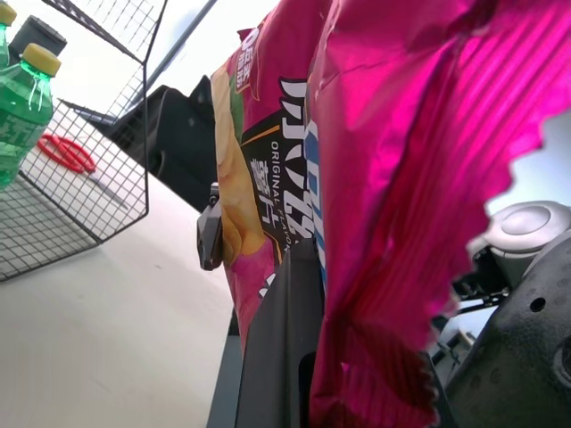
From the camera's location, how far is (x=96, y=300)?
35.4 centimetres

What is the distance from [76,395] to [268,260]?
222mm

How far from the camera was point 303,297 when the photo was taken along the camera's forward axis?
0.073 m

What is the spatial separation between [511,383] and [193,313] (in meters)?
0.361

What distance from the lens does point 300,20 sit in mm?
94

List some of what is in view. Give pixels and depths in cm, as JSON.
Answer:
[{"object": "crinkled foil", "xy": [402, 179], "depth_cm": 6.2}]

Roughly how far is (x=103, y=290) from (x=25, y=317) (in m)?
0.096

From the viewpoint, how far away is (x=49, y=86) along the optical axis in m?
0.337

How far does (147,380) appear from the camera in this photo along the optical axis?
32.0 centimetres

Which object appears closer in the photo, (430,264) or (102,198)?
(430,264)

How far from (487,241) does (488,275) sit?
3.0cm

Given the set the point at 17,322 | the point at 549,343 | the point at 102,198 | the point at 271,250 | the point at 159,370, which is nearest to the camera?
the point at 271,250

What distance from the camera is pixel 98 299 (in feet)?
1.177

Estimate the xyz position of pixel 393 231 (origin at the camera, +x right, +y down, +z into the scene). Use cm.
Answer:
(2.0, 0.3, 6.4)

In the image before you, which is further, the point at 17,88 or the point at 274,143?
the point at 17,88

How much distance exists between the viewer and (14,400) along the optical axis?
0.753ft

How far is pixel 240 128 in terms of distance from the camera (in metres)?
0.133

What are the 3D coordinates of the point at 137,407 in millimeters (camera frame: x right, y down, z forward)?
(-122, 159, 290)
